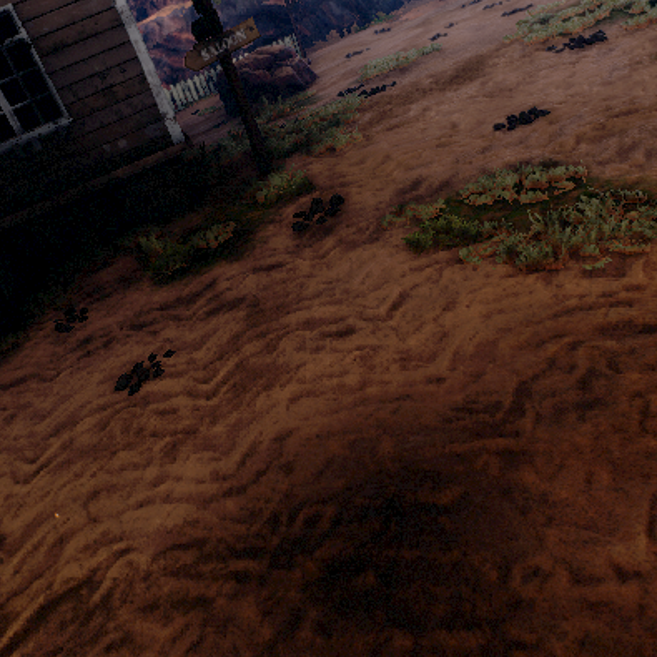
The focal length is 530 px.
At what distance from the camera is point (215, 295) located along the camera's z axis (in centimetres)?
524

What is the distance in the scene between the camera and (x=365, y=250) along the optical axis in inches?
201

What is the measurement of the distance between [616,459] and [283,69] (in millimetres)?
14652

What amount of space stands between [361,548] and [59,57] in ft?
23.4

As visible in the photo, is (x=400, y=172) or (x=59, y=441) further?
(x=400, y=172)

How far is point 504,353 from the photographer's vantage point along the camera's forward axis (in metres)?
3.36

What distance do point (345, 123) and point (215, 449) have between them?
7.51 meters

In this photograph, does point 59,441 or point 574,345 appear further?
point 59,441

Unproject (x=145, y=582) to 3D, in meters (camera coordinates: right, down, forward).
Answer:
(-0.92, 1.26, 2.62)

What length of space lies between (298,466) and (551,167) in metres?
3.97

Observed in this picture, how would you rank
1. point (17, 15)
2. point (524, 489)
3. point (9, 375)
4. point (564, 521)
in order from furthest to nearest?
point (17, 15) → point (9, 375) → point (524, 489) → point (564, 521)

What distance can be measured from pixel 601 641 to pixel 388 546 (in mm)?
821

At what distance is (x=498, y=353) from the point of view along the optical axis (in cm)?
339

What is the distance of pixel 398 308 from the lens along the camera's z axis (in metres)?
4.12

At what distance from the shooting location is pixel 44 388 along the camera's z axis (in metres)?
4.64

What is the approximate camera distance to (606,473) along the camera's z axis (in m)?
2.54

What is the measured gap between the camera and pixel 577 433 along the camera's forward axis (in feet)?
8.99

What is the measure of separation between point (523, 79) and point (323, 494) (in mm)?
8052

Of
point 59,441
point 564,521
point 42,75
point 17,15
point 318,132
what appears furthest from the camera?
point 318,132

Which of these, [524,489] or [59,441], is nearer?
[524,489]

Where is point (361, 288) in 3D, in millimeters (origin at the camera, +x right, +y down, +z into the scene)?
(250, -346, 4474)

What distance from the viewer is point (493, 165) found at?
6000 millimetres

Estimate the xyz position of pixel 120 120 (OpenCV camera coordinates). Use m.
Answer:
(-2.96, -2.96, 7.10)
